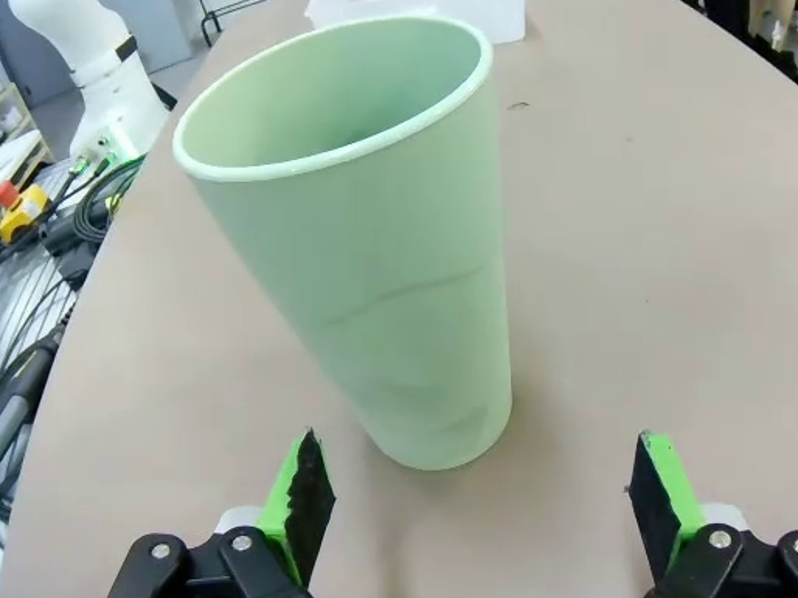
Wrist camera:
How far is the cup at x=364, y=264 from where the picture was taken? It's roughly 5.1 in from the lens.
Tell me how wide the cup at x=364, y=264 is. That'd be about 2.8 in.
